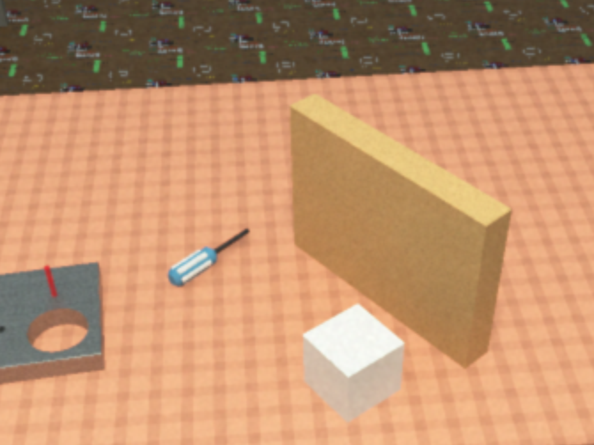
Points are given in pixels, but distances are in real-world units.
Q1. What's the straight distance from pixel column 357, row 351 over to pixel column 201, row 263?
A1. 7.5 inches

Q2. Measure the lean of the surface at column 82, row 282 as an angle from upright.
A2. 90°

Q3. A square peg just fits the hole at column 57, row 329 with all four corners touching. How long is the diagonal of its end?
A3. 1.9 inches

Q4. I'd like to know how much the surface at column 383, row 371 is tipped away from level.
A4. 90°

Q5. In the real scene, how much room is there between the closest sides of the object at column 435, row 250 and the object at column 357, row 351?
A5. 1.9 inches

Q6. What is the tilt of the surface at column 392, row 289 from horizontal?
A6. 90°

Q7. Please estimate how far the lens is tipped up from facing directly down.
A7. 51°

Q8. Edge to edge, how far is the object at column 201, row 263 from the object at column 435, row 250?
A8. 1.6 inches

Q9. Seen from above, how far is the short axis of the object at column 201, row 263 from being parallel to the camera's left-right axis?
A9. 45°

